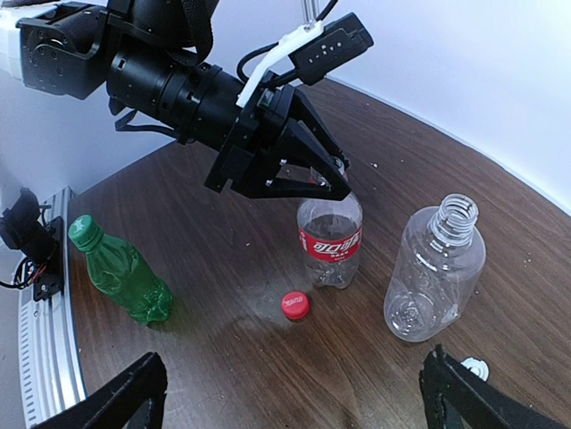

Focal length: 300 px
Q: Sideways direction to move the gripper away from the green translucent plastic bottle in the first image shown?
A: right
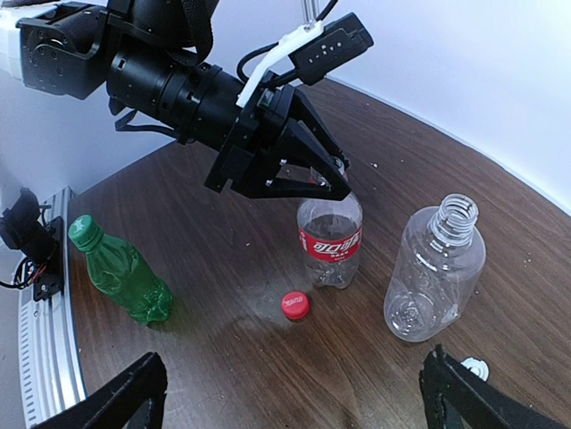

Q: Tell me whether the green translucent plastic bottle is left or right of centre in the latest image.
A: left
